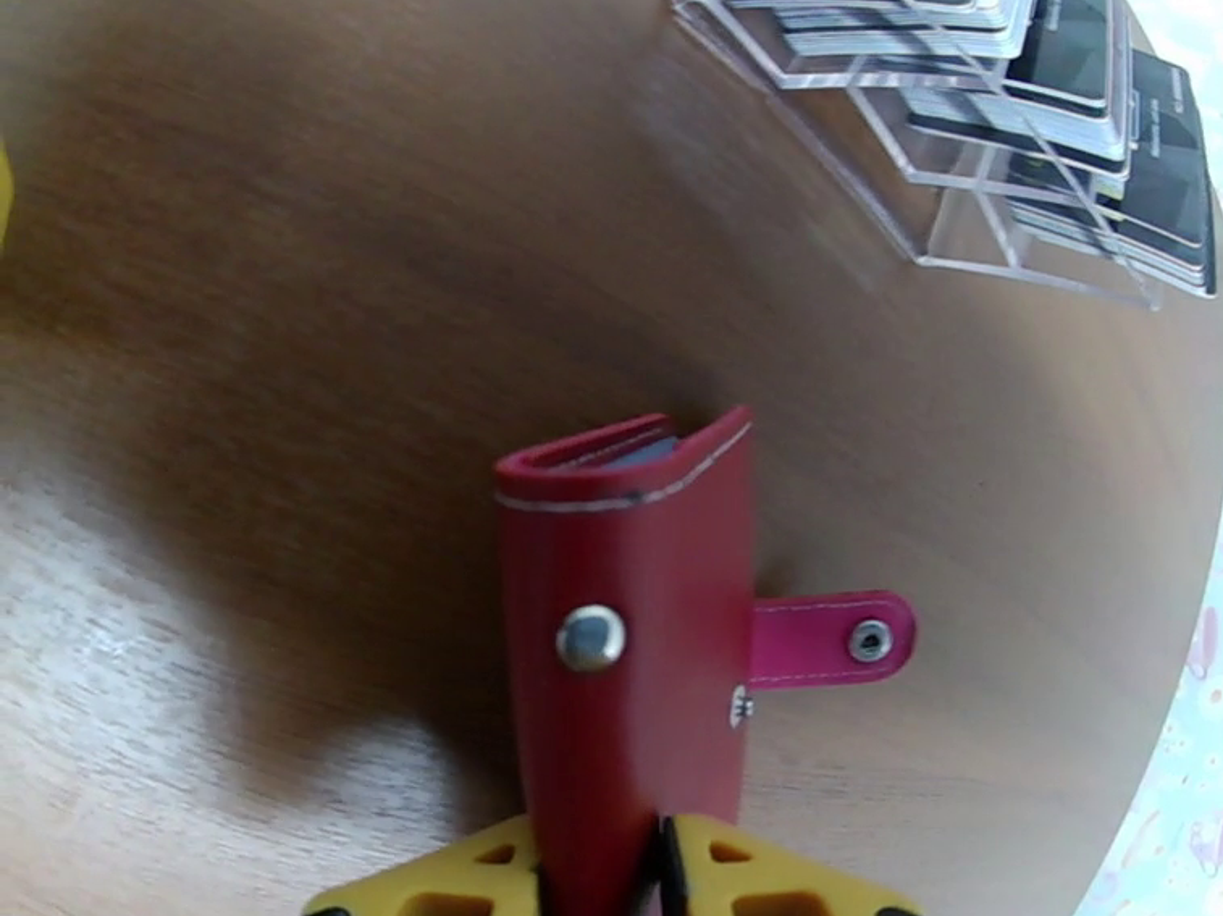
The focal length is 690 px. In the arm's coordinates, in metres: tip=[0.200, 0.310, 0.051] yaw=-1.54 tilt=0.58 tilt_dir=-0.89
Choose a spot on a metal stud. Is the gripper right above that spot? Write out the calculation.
Metal stud: pixel (590, 637)
Spot straight below the gripper: (546, 702)
Error right in the image ≈ -0.014 m (measured parallel to the ground, though from here the point appears right of the landing spot)
Error up in the image ≈ 0.036 m
Image right, in the arm's axes = (cos(yaw), sin(yaw)) = (cos(-1.54), sin(-1.54)) = (0.031, -1.000)
Image up, in the arm's axes = (-sin(yaw), cos(yaw)) = (1.000, 0.031)
Move = error right · image right + error up · image up = -0.014 · (0.031, -1.000) + 0.036 · (1.000, 0.031) = (0.036, 0.015) m
Goal = tip + move = (0.200, 0.310) + (0.036, 0.015) = (0.236, 0.325) m
Length of the move = √(0.036² + 0.015²) = 0.039 m
Lined up (within 0.02 m)? 0.039 ≥ 0.02, so no
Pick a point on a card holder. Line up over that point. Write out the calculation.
Card holder: pixel (630, 627)
Spot straight below the gripper: (546, 702)
Error right in the image ≈ -0.010 m (measured parallel to the ground, though from here the point appears right of the landing spot)
Error up in the image ≈ 0.036 m
Image right, in the arm's axes = (cos(yaw), sin(yaw)) = (cos(-1.54), sin(-1.54)) = (0.031, -1.000)
Image up, in the arm's axes = (-sin(yaw), cos(yaw)) = (1.000, 0.031)
Move = error right · image right + error up · image up = -0.010 · (0.031, -1.000) + 0.036 · (1.000, 0.031) = (0.036, 0.011) m
Goal = tip + move = (0.200, 0.310) + (0.036, 0.011) = (0.236, 0.321) m
Length of the move = √(0.036² + 0.011²) = 0.038 m
Lined up before the move (within 0.02 m)? 0.038 ≥ 0.02, so no
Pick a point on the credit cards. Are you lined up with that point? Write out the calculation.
Credit cards: pixel (1157, 191)
Spot straight below the gripper: (546, 702)
Error right in the image ≈ 0.131 m
Error up in the image ≈ 0.113 m
Image right, in the arm's axes = (cos(yaw), sin(yaw)) = (cos(-1.54), sin(-1.54)) = (0.031, -1.000)
Image up, in the arm's axes = (-sin(yaw), cos(yaw)) = (1.000, 0.031)
Move = error right · image right + error up · image up = 0.131 · (0.031, -1.000) + 0.113 · (1.000, 0.031) = (0.117, -0.127) m
Goal = tip + move = (0.200, 0.310) + (0.117, -0.127) = (0.317, 0.183) m
Length of the move = √(0.117² + (-0.127)²) = 0.173 m
Lined up (within 0.02 m)? 0.173 ≥ 0.02, so no
